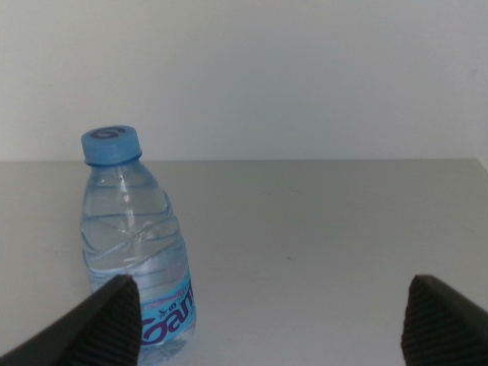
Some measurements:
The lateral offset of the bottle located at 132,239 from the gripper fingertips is 76 mm left.
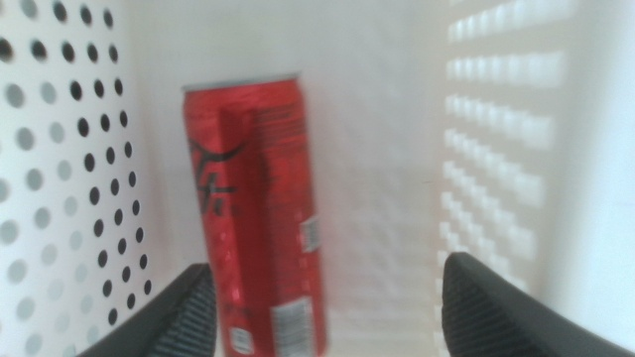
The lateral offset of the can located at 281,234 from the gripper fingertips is 19 mm left.
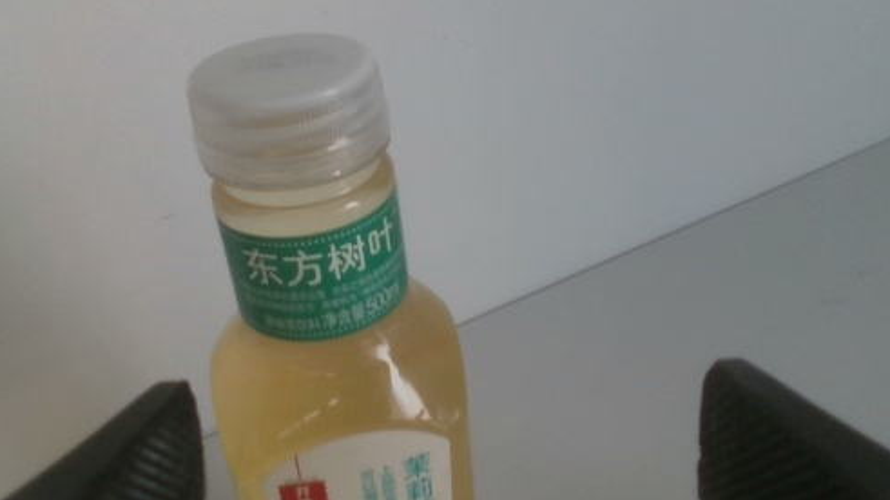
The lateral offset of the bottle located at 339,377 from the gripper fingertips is 23 mm left.
